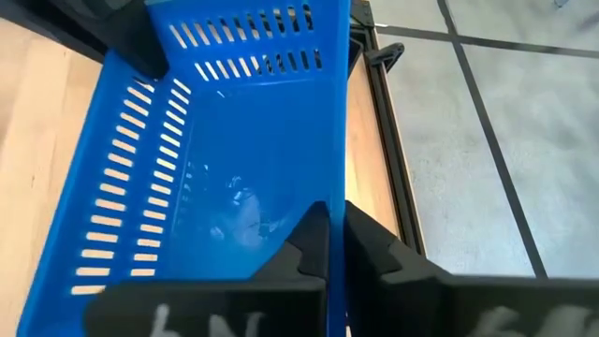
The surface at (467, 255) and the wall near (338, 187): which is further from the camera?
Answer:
Comparing the wall near (338, 187) and the surface at (467, 255), the more distant object is the surface at (467, 255).
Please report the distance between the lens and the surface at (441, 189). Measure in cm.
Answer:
The surface at (441, 189) sits 142.9 cm from the camera.
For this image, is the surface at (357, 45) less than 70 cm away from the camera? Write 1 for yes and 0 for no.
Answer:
1
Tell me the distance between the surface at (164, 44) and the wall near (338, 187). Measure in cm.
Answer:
Taking depth into account, the surface at (164, 44) and the wall near (338, 187) are 14.4 cm apart.
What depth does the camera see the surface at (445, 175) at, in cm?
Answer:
The surface at (445, 175) lies at roughly 146.4 cm from the camera.
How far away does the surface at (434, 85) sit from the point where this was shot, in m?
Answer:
In camera coordinates, the surface at (434, 85) has a depth of 1.669 m.
